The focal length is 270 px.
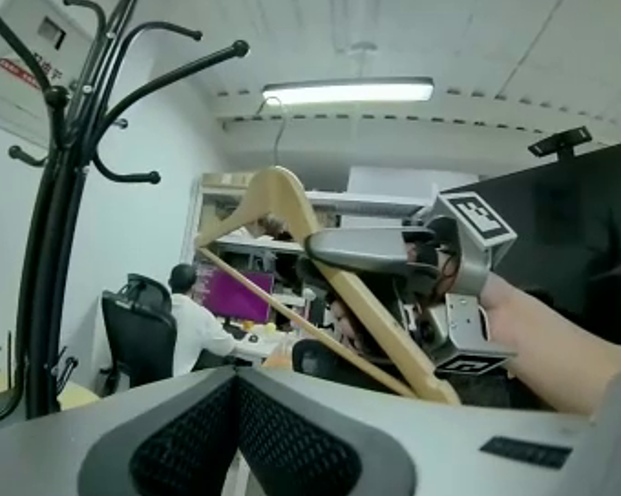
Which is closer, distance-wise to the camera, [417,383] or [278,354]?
[417,383]

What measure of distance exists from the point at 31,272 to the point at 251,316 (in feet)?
5.832

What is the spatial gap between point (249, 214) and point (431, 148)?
3.053m

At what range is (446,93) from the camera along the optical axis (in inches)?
92.46

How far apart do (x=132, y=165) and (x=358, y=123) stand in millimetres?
2381

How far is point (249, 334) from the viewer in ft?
5.924

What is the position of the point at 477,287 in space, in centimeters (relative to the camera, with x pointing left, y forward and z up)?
(-13.7, 22.0, -3.3)

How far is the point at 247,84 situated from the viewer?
234.0 cm

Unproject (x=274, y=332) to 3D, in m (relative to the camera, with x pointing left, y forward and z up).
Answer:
(0.233, 1.891, -0.597)

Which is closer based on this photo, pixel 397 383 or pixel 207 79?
pixel 397 383

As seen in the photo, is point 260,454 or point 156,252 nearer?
point 260,454

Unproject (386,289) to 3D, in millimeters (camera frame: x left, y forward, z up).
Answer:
(-67, 246, -36)

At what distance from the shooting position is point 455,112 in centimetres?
248.9

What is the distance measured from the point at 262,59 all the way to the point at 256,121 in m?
0.995

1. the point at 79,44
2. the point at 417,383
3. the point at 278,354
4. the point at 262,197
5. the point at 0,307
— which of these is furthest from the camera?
the point at 278,354

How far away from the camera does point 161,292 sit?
1.102 metres

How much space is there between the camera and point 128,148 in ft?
4.234

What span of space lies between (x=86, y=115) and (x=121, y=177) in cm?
9.8

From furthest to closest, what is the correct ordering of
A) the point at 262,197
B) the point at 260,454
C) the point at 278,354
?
1. the point at 278,354
2. the point at 262,197
3. the point at 260,454

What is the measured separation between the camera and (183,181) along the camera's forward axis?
2.072 metres

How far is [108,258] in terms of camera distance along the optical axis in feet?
3.950

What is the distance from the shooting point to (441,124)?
2.828 m

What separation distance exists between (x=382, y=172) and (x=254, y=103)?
1780 millimetres
